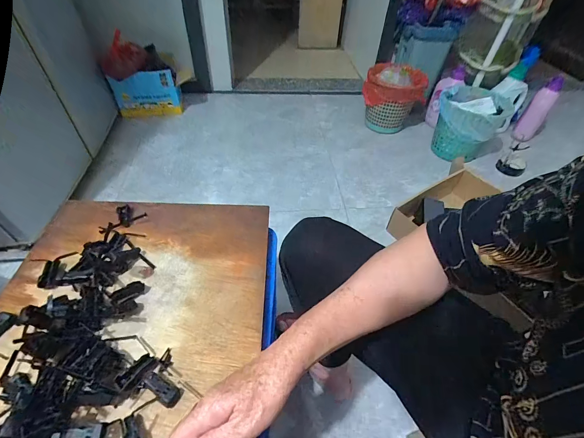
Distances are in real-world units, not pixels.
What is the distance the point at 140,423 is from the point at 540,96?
1654 mm

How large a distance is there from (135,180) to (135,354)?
863 millimetres

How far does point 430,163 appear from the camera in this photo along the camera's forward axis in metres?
1.311

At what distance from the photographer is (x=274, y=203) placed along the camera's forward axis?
1052mm

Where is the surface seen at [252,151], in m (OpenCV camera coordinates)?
(-0.168, -0.284, 1.278)

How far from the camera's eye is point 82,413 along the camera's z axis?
362 millimetres

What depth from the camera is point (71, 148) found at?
983mm

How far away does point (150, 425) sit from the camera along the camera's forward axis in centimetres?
35.8

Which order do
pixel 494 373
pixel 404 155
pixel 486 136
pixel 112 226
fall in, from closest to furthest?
1. pixel 494 373
2. pixel 112 226
3. pixel 486 136
4. pixel 404 155

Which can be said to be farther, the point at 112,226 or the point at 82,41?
the point at 82,41

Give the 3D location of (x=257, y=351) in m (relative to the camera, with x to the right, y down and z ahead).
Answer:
(-0.048, 0.183, 0.416)

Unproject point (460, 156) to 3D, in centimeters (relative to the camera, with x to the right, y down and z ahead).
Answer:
(68.0, -25.5, 121.8)

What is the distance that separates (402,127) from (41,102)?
132.7 cm

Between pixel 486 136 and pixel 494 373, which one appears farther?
pixel 486 136

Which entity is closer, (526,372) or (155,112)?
(526,372)

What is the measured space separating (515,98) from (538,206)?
4.240ft

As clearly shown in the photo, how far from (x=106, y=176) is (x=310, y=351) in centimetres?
113.6

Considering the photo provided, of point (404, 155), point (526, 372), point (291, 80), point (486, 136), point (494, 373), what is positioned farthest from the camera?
point (291, 80)

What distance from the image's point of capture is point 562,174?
233 millimetres

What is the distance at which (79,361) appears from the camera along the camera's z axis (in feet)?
1.228

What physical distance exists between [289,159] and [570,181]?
1056 millimetres

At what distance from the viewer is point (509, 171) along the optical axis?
3.956ft

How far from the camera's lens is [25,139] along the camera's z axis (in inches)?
34.34
